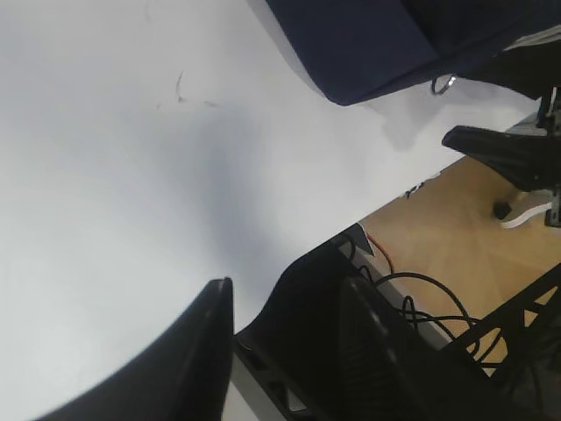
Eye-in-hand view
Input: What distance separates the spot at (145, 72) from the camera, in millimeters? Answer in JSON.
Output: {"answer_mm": 293}
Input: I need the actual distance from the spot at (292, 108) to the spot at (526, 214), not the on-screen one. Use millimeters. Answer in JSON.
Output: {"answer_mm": 1240}
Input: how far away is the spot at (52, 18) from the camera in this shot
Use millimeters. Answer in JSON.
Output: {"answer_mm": 272}
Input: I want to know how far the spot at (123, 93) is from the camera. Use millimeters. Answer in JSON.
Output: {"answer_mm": 289}
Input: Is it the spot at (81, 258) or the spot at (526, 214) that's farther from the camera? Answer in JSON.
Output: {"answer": "spot at (526, 214)"}
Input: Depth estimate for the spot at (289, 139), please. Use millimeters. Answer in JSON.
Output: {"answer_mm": 331}
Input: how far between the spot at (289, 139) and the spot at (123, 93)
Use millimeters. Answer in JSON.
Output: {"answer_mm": 122}
